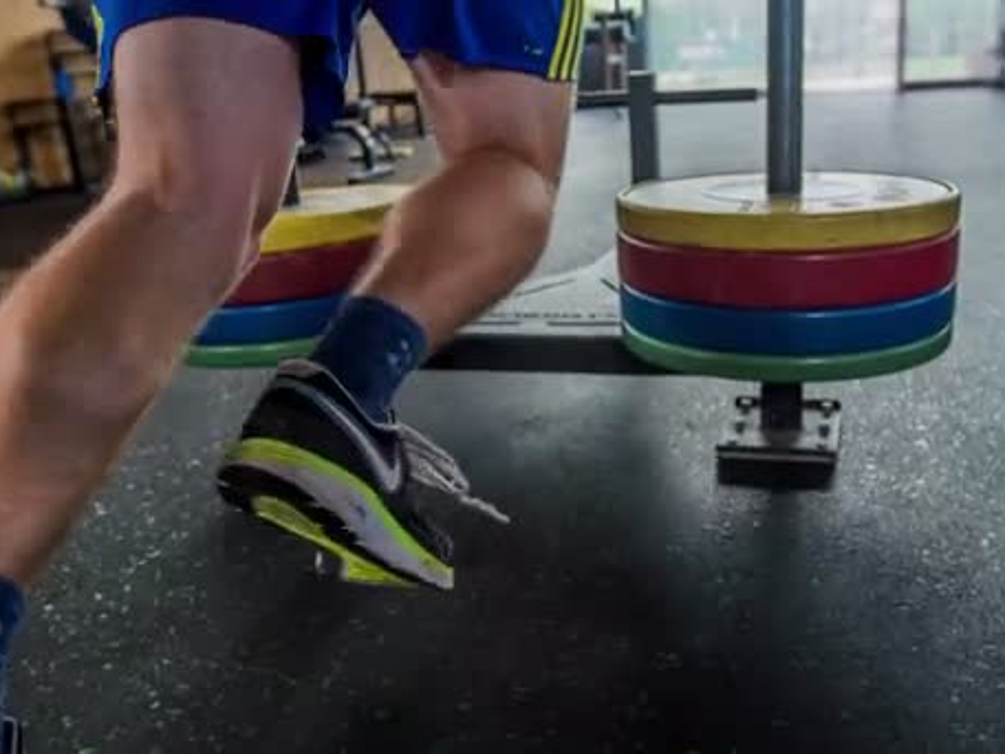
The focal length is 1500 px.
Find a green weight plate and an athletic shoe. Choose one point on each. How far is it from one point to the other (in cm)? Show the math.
Green weight plate: at (785, 362), depth ≈ 202.9 cm
Athletic shoe: at (344, 481), depth ≈ 145.6 cm
Gap across the image ≈ 51.7 cm
Depth gap = 202.9 - 145.6 = 57.3 cm
Straight-line distance = √(gap across the image² + depth gap²) = √(51.7² + 57.3²) = 77.2 cm
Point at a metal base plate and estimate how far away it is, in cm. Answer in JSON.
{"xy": [781, 448], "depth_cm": 228.8}
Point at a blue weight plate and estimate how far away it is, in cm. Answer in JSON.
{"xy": [790, 325], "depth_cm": 201.4}
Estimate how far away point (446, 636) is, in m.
1.836
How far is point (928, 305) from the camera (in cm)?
206.9
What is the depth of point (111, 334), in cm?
125.7
